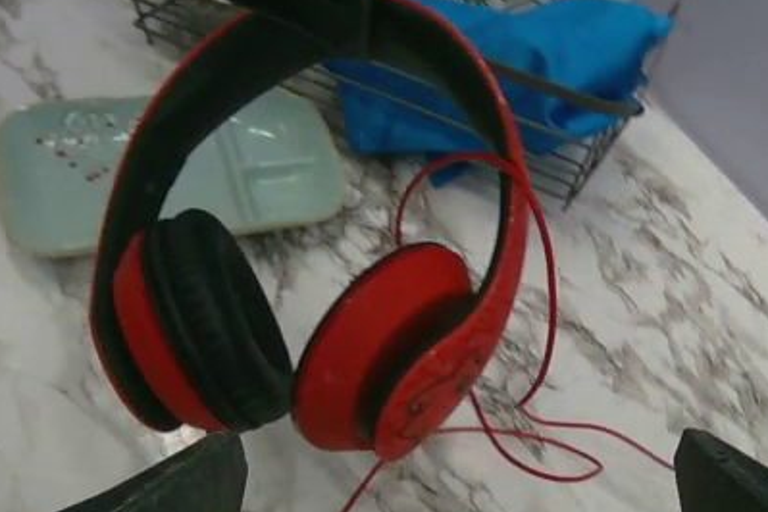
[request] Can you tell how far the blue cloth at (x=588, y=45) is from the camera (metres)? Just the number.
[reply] 0.519
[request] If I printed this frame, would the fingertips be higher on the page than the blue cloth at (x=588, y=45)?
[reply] no
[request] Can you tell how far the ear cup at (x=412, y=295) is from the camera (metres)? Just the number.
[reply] 0.241
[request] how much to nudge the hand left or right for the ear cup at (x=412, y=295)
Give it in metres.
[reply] 0.017 left
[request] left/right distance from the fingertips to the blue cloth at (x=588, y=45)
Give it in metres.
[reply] 0.078 right
